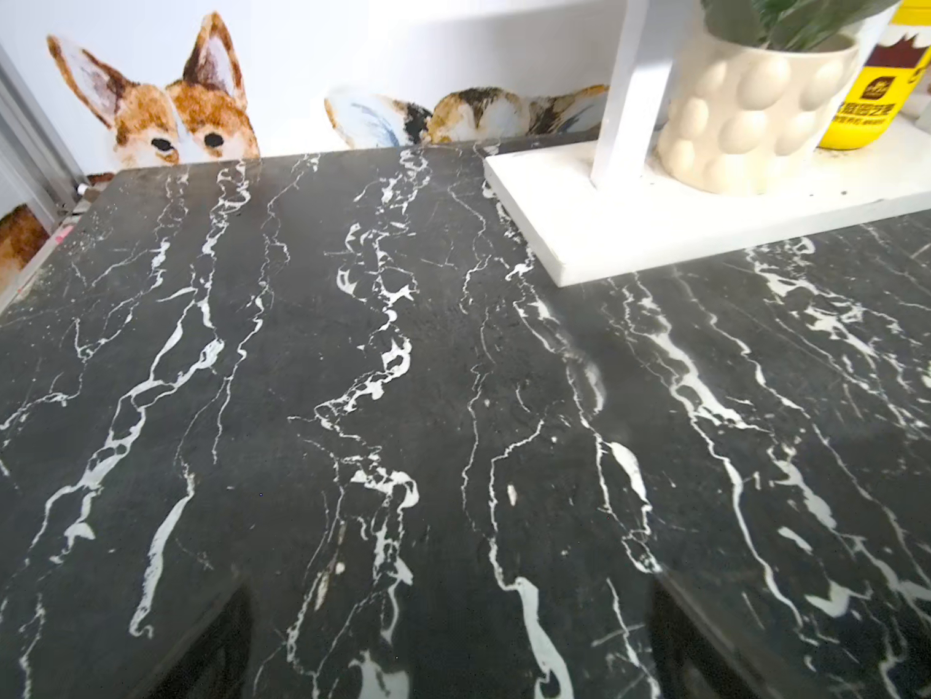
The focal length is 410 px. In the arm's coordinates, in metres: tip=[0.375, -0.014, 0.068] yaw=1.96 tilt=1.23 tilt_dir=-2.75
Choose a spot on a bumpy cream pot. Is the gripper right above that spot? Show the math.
Bumpy cream pot: pixel (751, 122)
Going straight down, the gripper lands at: (456, 652)
Error right in the image ~ 0.191 m
Error up in the image ~ 0.254 m
Image right, in the arm's axes = (cos(yaw), sin(yaw)) = (cos(1.96), sin(1.96)) = (-0.379, 0.925)
Image up, in the arm's axes = (-sin(yaw), cos(yaw)) = (-0.925, -0.379)
Move = error right * image right + error up * image up = 0.191 * (-0.379, 0.925) + 0.254 * (-0.925, -0.379) = (-0.307, 0.080) m
Goal = tip + move = (0.375, -0.014) + (-0.307, 0.080) = (0.068, 0.066) m
Length of the move = sqrt((-0.307)**2 + 0.080**2) = 0.317 m
Lined up (within 0.02 m)? 0.317 >= 0.02, so no
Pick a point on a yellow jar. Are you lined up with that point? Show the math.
Yellow jar: pixel (879, 75)
Going straight down, the gripper lands at: (456, 652)
Error right in the image ~ 0.309 m
Error up in the image ~ 0.314 m
Image right, in the arm's axes = (cos(yaw), sin(yaw)) = (cos(1.96), sin(1.96)) = (-0.379, 0.925)
Image up, in the arm's axes = (-sin(yaw), cos(yaw)) = (-0.925, -0.379)
Move = error right * image right + error up * image up = 0.309 * (-0.379, 0.925) + 0.314 * (-0.925, -0.379) = (-0.408, 0.167) m
Goal = tip + move = (0.375, -0.014) + (-0.408, 0.167) = (-0.033, 0.153) m
Length of the move = sqrt((-0.408)**2 + 0.167**2) = 0.441 m
Lined up (within 0.02 m)? 0.441 >= 0.02, so no
